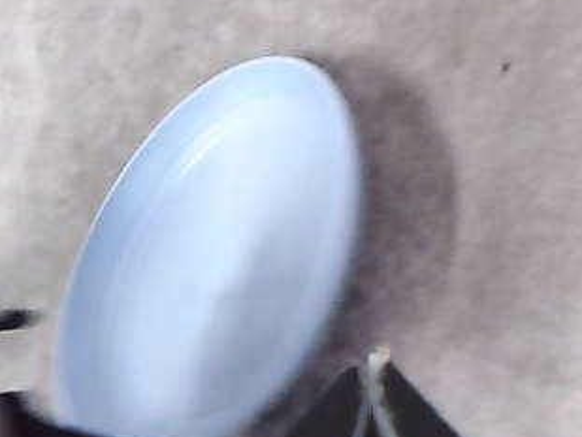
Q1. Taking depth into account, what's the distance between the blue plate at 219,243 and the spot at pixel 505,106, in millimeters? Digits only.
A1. 168

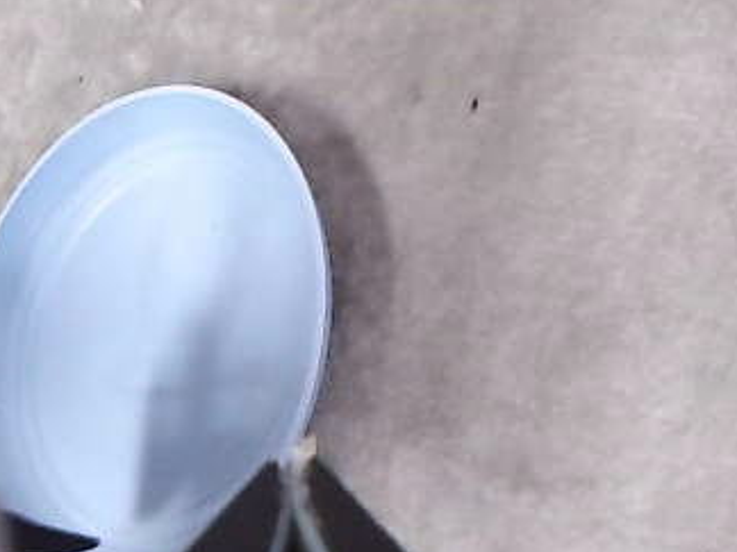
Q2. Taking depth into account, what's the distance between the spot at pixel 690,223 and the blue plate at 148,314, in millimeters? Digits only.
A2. 220

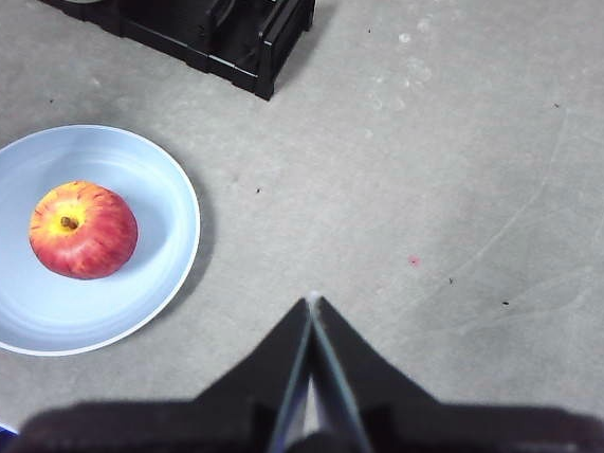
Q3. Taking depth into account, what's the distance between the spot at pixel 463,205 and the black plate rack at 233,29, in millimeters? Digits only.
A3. 302

